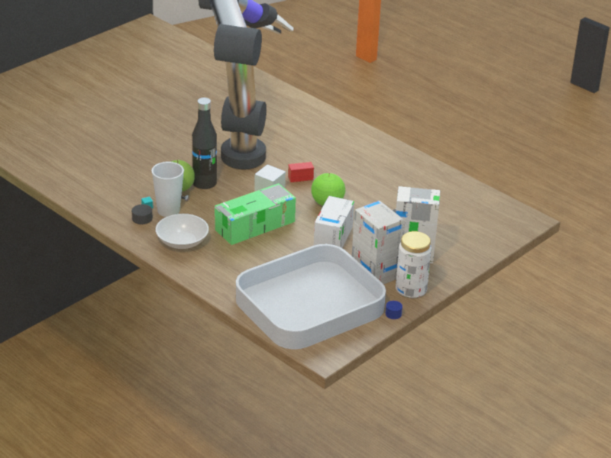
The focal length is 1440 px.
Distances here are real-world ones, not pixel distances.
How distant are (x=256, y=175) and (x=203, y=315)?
116.6cm

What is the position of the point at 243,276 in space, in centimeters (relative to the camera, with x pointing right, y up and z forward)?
(-13.7, -10.5, 316.0)

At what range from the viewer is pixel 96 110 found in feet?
12.472

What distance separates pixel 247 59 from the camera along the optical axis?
10.987 ft

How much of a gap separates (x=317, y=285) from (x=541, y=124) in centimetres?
260.5

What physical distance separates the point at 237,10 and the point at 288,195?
19.26 inches

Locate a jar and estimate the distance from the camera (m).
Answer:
(413, 264), 3.126 m

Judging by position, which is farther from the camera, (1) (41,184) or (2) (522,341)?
(2) (522,341)

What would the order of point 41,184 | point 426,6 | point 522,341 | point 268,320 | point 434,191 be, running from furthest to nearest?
point 426,6 → point 522,341 → point 41,184 → point 434,191 → point 268,320

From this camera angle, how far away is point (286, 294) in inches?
125.04

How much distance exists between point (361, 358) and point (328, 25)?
133.64 inches

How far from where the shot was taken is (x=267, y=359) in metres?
4.386

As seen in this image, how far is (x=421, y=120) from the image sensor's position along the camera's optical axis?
5586 mm

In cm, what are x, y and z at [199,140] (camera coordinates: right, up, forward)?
(-25.2, 21.2, 343.3)

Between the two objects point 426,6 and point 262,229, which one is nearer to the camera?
point 262,229

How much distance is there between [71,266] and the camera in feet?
14.740

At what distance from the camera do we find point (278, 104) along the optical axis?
3858 mm

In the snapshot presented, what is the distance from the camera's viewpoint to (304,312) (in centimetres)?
312.5

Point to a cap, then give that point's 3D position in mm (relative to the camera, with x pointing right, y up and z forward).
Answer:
(393, 310), at (191, -176, 3108)
